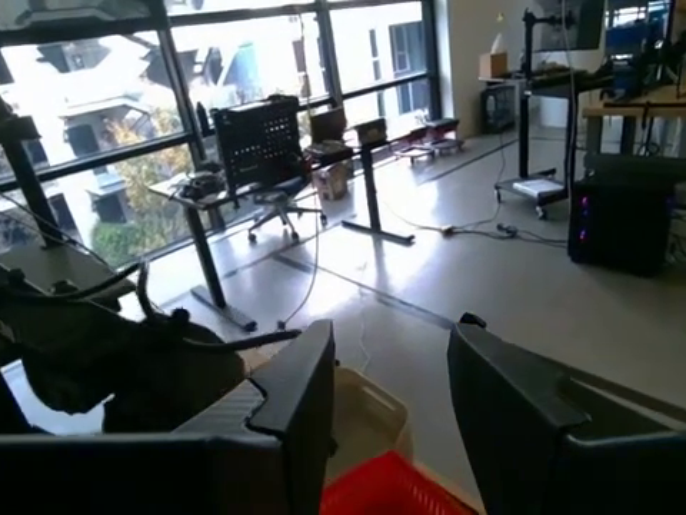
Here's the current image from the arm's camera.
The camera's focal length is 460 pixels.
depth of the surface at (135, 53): 384.3 cm
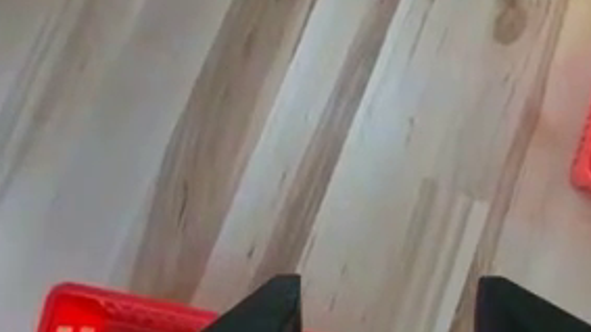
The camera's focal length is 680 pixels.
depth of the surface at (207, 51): 38.0 cm
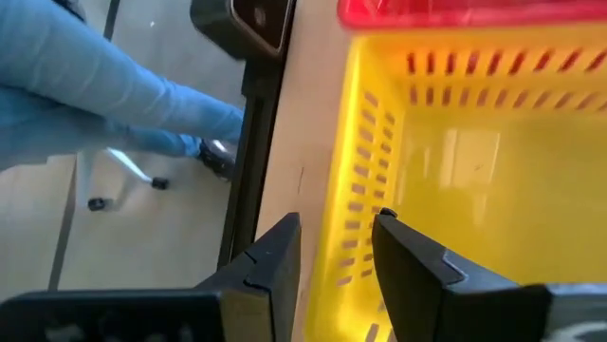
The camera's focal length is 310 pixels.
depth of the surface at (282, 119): 17.0 cm
